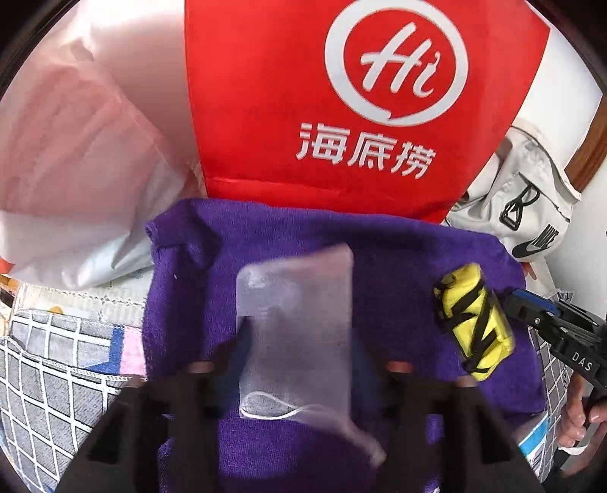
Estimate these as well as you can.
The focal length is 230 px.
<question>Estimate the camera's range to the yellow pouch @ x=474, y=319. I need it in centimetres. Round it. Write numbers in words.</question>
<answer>fifteen centimetres</answer>
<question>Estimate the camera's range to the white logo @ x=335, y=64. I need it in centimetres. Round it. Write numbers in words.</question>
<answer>eight centimetres</answer>
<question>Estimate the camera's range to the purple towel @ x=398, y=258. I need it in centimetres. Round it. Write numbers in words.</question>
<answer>nineteen centimetres</answer>
